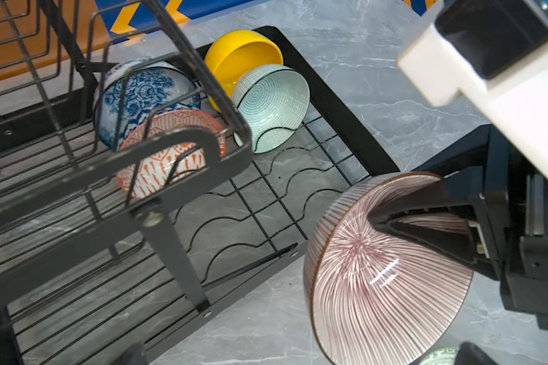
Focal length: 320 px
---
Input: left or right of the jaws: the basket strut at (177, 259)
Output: To bring the tool in line with the basket strut at (177, 259), nudge it left.
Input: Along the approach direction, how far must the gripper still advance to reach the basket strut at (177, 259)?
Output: The axial distance from the jaws to the basket strut at (177, 259) is 3.0 inches.
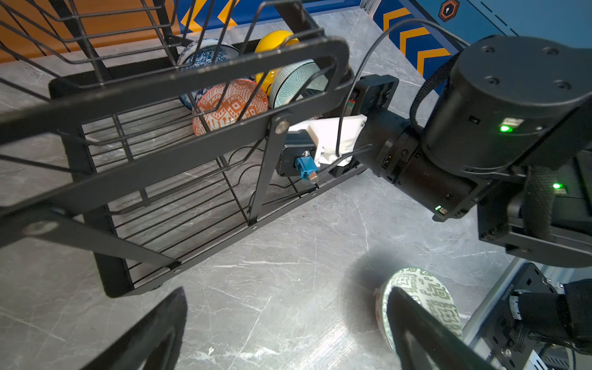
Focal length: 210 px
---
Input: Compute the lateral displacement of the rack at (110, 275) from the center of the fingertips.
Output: Lining my fingers up with the rack at (110, 275) takes a sideways move of 7.2 inches to the left.
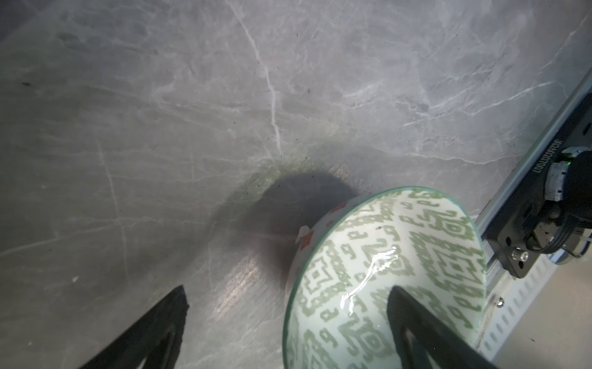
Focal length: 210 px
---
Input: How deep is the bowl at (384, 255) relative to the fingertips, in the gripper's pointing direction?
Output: The along-axis distance from the fingertips to the bowl at (384, 255) works out to 1.9 inches.
